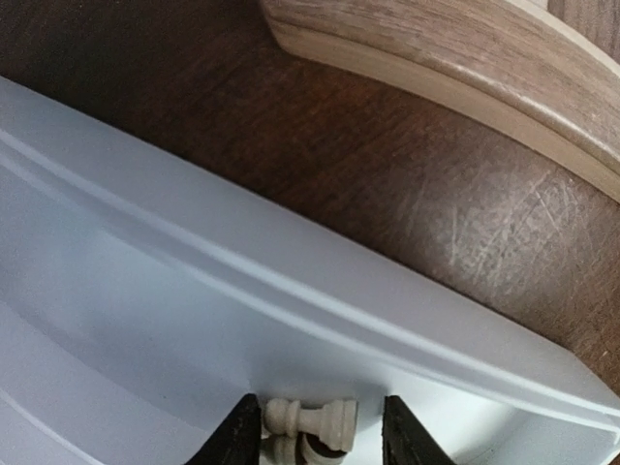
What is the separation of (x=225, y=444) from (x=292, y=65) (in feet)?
0.304

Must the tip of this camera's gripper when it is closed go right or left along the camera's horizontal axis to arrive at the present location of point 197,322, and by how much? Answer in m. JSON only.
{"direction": "left", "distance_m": 0.036}

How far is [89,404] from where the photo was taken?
0.269 feet

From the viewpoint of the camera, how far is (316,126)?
0.251 feet

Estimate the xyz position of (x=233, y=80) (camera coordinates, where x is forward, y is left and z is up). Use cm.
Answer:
(7.4, 2.1, 4.1)

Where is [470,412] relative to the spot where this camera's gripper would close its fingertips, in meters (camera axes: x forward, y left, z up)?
(0.003, -0.052, -0.007)

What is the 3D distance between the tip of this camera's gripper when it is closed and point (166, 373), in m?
0.052

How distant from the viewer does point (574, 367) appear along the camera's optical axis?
0.074m

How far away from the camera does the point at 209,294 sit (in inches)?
3.37

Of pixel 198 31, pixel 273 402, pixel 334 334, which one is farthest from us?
pixel 273 402

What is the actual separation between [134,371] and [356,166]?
3.86 inches

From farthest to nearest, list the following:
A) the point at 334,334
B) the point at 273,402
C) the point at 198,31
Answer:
the point at 273,402 → the point at 198,31 → the point at 334,334

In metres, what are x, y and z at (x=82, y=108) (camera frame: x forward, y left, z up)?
(0.075, 0.071, 0.040)

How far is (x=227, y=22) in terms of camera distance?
0.227 ft

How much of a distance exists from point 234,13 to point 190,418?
0.128 metres

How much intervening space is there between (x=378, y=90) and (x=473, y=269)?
5.5 cm

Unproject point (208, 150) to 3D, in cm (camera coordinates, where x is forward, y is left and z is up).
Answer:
(7.8, 2.8, 2.4)

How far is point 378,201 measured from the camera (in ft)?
0.266

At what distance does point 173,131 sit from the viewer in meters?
0.077

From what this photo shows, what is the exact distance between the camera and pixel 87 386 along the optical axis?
88 mm

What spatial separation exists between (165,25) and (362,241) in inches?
3.19

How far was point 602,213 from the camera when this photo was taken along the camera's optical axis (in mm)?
79

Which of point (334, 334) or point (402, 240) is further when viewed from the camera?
point (402, 240)

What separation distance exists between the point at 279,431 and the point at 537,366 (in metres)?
0.074

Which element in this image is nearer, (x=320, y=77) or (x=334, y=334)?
(x=334, y=334)
